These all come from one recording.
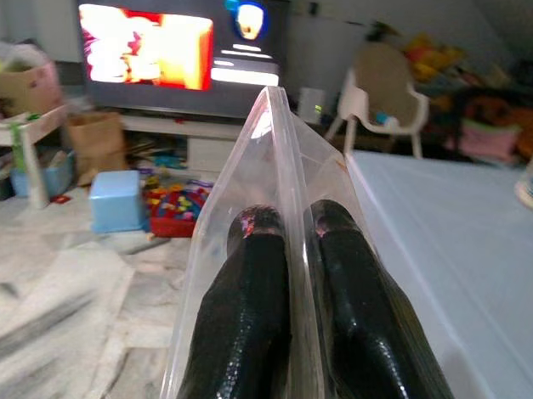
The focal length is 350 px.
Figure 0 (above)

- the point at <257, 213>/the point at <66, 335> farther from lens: the point at <66, 335>
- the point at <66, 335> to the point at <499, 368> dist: 110.5 cm
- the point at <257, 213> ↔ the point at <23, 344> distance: 117.3 cm
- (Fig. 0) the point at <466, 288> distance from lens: 27.1 cm
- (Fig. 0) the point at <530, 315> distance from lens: 25.2 cm
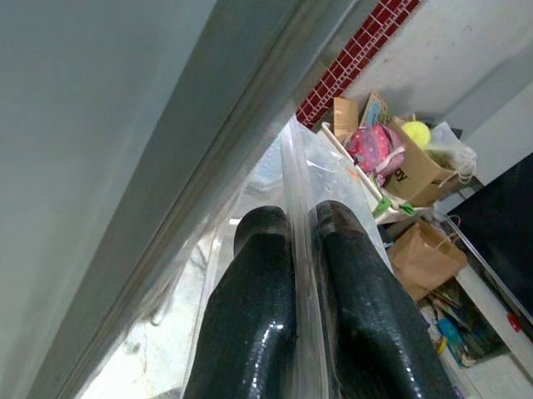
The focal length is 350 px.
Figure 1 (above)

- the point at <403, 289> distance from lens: 6.7 cm
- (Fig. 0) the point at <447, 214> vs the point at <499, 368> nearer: the point at <499, 368>
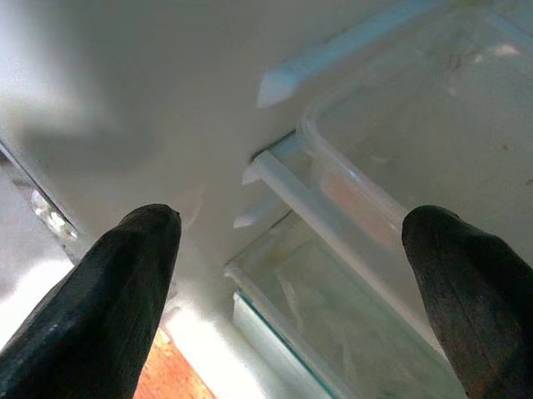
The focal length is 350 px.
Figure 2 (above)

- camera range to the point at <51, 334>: 5.4 cm
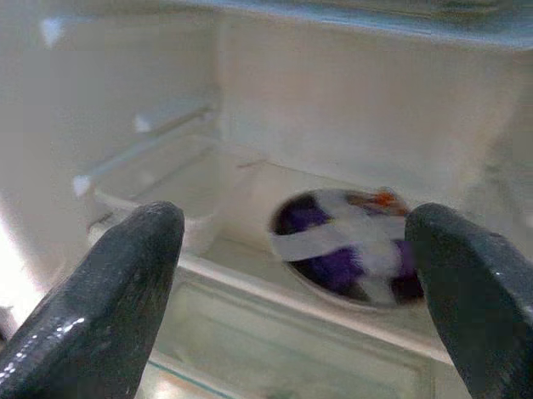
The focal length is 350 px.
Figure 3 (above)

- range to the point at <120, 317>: 6.2 cm
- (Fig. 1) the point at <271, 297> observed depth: 6.2 cm
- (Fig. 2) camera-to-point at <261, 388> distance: 48.8 cm
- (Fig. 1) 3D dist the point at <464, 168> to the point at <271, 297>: 132.7 cm
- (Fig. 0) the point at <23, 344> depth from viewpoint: 96.0 cm
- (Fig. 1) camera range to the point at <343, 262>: 6.9 cm
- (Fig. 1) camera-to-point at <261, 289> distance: 6.2 cm
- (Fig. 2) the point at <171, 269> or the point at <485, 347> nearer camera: the point at <485, 347>
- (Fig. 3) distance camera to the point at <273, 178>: 48.4 cm
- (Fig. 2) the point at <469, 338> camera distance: 7.0 cm
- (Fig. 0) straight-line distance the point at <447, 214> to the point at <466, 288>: 13.2 cm
